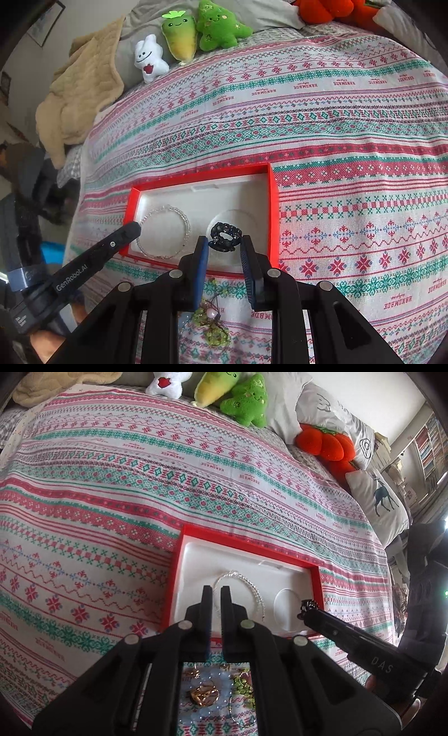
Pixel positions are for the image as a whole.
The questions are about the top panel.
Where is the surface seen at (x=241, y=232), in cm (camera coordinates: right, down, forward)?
(1.3, 2.7, 12.9)

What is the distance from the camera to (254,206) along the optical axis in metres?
0.150

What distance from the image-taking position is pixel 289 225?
0.168m

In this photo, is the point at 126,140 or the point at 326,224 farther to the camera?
the point at 126,140

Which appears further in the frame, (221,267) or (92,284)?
(92,284)

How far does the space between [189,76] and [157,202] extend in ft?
0.979

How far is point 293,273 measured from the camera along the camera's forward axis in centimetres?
14.7

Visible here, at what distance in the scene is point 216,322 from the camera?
0.154 metres

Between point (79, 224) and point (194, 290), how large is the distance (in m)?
0.479

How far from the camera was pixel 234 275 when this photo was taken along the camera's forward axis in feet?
0.412

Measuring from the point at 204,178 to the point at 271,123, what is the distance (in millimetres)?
123

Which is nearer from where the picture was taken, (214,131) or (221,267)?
(221,267)

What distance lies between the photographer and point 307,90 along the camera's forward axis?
0.213 metres

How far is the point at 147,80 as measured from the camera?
46.8 cm

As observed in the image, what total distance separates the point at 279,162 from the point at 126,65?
0.726 m

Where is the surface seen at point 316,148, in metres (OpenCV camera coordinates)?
(0.105, -0.056, 0.173)

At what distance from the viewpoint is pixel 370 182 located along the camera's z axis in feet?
0.443
